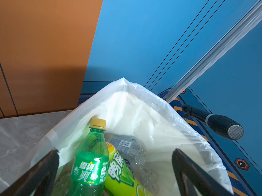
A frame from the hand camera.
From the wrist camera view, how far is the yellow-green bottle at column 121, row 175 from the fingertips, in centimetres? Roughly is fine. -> About 12 cm.
